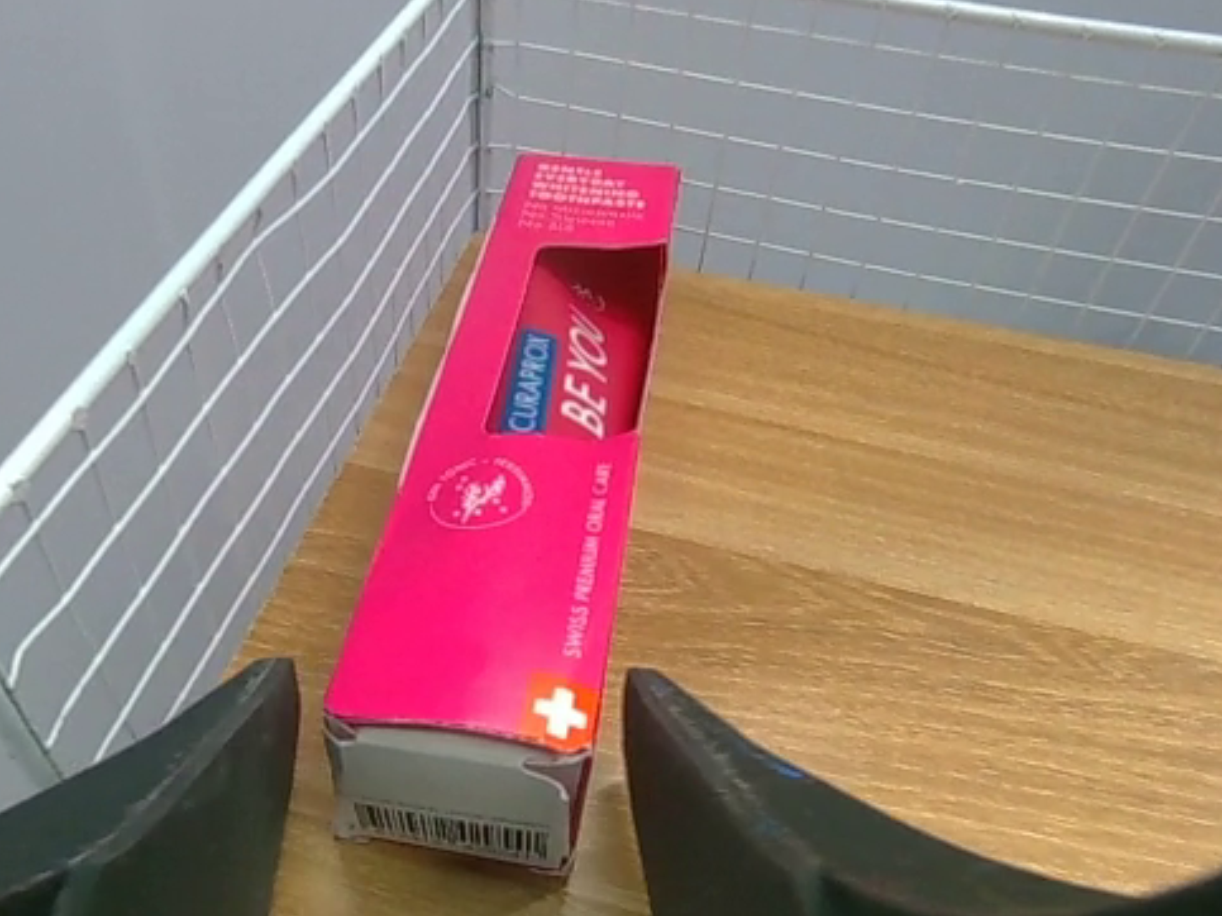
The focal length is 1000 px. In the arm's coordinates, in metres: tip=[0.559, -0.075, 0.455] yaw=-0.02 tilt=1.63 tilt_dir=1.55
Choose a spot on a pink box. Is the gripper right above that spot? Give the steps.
Pink box: at (466, 689)
Going straight down, the gripper lands at: (456, 685)
Gap right in the image ≈ 0.001 m
Gap up in the image ≈ -0.016 m
Image right, in the arm's axes = (cos(yaw), sin(yaw)) = (cos(-0.02), sin(-0.02)) = (1.000, -0.020)
Image up, in the arm's axes = (-sin(yaw), cos(yaw)) = (0.020, 1.000)
Move = gap right * image right + gap up * image up = 0.001 * (1.000, -0.020) + (-0.016) * (0.020, 1.000) = (0.001, -0.016) m
Goal = tip + move = (0.559, -0.075) + (0.001, -0.016) = (0.560, -0.091) m
Distance to move = sqrt(0.001^2 + (-0.016)^2) = 0.016 m
Lined up (within 0.02 m)? 0.016 < 0.02, so yes
